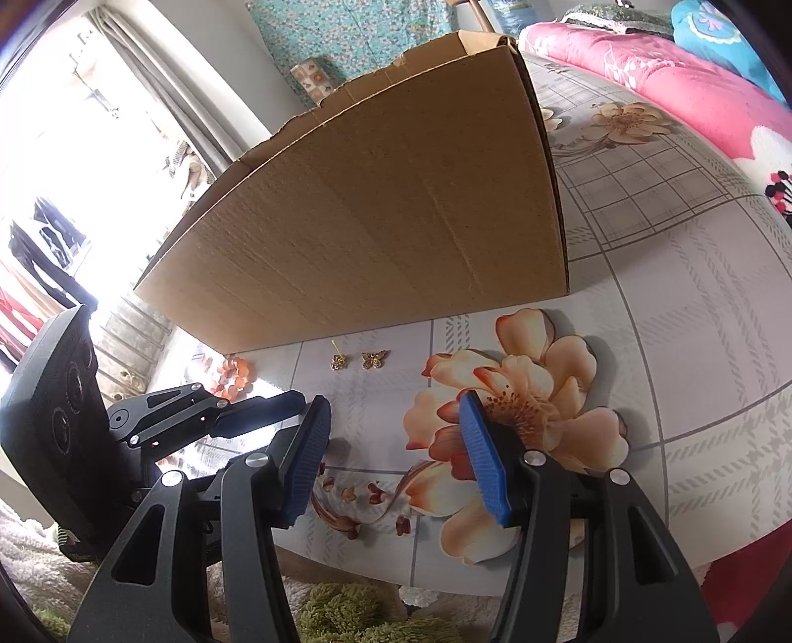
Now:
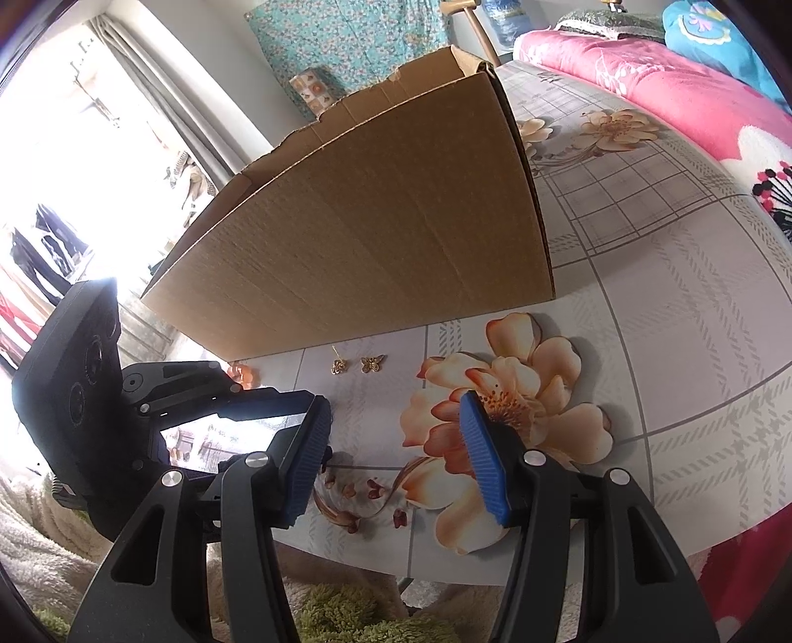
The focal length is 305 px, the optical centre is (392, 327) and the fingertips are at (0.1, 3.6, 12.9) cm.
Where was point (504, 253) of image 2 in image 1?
[518, 247]
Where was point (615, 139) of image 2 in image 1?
[627, 131]
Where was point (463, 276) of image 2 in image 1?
[474, 268]
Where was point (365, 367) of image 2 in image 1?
[367, 363]
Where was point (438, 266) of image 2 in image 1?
[447, 260]
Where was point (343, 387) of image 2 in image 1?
[344, 384]
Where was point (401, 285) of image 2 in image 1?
[406, 278]
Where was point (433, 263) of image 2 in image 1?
[441, 256]
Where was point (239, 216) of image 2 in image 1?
[232, 202]
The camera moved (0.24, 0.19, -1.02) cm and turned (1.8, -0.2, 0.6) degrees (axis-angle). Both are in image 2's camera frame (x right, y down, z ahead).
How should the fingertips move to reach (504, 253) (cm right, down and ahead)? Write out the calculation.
Match in image 1: (518, 247)
Lens distortion: too large to triangulate
Depth ~ 11.8 cm
Right of the camera ~ 4.6 cm
Down from the camera ~ -3.1 cm
From the fingertips = (right, down, depth) - fingertips = (4.6, -3.1, 11.8) - (0.1, 3.6, 12.9) = (4.5, -6.7, -1.1) cm
Would closing now pinch that exact spot? no
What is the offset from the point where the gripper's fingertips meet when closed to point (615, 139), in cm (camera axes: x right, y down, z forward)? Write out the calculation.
Match in image 1: (627, 131)
Lens distortion: too large to triangulate
Depth ~ 15.6 cm
Right of the camera ~ 17.6 cm
Down from the camera ~ -14.8 cm
From the fingertips = (right, down, depth) - fingertips = (17.6, -14.8, 15.6) - (0.1, 3.6, 12.9) = (17.5, -18.4, 2.7) cm
Would closing now pinch that exact spot? no
